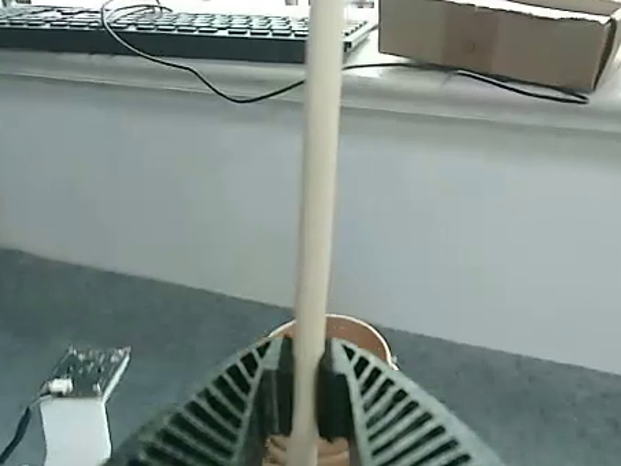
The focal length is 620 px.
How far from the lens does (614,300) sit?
1.808 ft

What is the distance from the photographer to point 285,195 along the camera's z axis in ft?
2.097

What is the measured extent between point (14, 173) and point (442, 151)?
53.7 centimetres

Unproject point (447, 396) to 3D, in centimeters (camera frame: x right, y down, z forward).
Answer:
(11.8, 14.1, 52.7)

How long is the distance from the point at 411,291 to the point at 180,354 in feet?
0.791

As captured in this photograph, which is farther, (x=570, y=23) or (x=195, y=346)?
(x=195, y=346)

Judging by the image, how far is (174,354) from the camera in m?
0.624

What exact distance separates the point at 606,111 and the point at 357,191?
234mm

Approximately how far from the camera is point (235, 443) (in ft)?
0.317

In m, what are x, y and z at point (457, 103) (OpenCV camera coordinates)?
(0.124, -0.110, 0.514)

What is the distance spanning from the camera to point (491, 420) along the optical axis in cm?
50.3

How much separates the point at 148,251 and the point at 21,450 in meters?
0.276

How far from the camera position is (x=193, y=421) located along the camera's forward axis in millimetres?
98

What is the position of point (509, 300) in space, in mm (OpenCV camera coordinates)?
(194, 66, 595)

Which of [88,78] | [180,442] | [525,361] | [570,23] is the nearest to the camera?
[180,442]

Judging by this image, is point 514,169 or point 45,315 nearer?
point 514,169

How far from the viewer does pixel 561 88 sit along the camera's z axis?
48.3 centimetres

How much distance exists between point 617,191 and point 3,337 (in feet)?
2.027

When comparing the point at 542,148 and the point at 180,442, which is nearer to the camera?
the point at 180,442

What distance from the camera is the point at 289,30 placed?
595mm

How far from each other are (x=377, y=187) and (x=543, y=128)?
0.533 ft

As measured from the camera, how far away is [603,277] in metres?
0.545

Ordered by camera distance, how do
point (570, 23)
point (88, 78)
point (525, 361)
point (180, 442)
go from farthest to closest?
point (88, 78) > point (525, 361) > point (570, 23) > point (180, 442)
